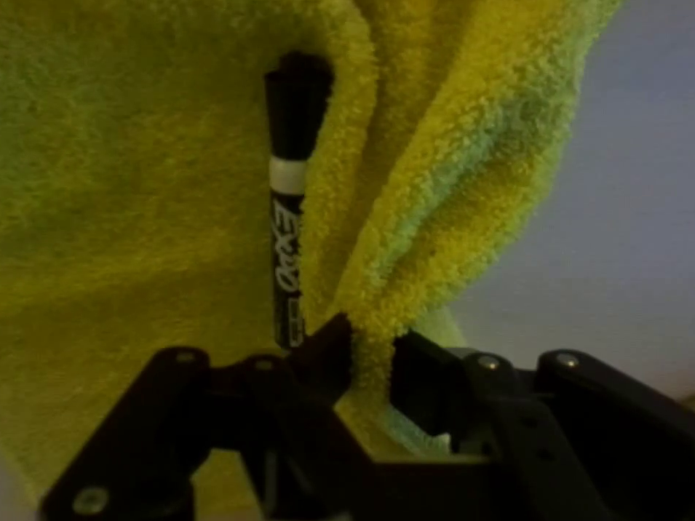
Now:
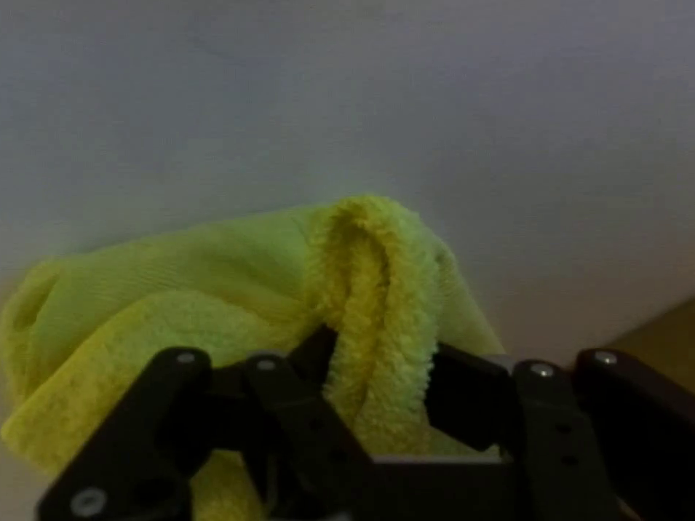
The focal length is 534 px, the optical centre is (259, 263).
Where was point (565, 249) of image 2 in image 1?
hidden
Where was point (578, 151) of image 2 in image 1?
hidden
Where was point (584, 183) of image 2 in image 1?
hidden
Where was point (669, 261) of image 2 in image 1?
hidden
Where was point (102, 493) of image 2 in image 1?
on the gripper
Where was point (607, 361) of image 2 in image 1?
on the gripper
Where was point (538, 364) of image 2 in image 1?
on the gripper
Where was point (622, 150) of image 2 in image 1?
hidden
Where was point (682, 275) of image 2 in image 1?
hidden
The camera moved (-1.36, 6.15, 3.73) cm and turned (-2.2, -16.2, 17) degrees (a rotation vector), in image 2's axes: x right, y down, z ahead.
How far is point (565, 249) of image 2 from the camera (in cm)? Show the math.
Same point in image 1: hidden, so can't triangulate
Estimated depth ≈ 20.5 cm
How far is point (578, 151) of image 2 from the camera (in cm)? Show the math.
Same point in image 1: hidden, so can't triangulate
Estimated depth ≈ 18.4 cm
